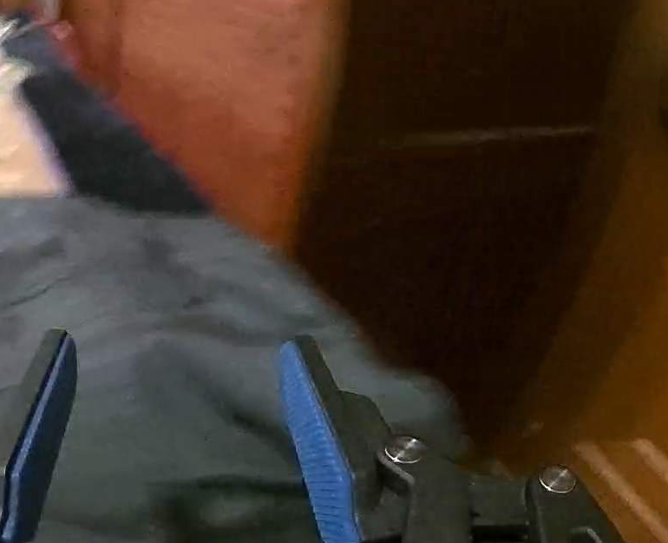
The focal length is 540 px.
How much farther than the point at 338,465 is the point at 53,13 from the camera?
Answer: 128.3cm
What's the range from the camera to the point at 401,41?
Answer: 40.2cm
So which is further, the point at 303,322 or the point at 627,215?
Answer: The point at 627,215
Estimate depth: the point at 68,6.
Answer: 130.4cm
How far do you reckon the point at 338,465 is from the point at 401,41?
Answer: 38.7cm
